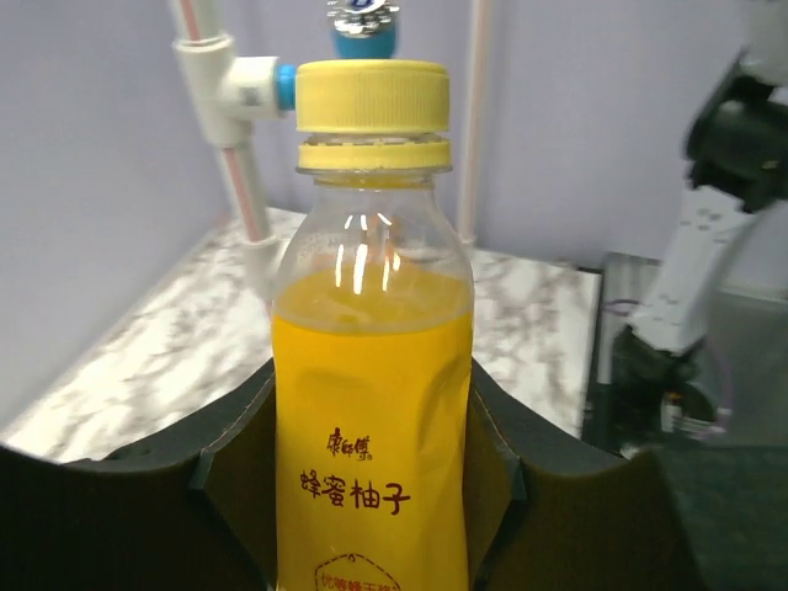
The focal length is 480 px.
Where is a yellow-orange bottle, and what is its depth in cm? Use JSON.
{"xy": [373, 302], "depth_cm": 8.9}
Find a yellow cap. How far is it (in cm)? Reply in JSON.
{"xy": [346, 97], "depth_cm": 8.2}
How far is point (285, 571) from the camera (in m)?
0.104
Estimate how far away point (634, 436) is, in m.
0.607
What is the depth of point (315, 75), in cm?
8.4
